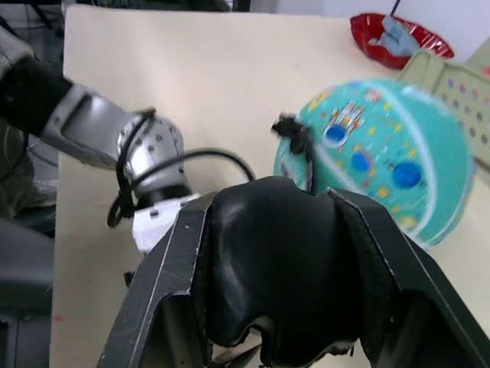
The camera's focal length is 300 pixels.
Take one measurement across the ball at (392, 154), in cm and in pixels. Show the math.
Actual span ~ 15.0 cm
Edge pixels: (303, 108), (469, 193)
Span in pixels = sqrt((469 - 303)**2 + (193 - 108)**2) = 186 px
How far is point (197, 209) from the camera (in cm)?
7.7
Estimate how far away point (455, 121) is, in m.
0.232
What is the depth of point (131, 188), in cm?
23.8
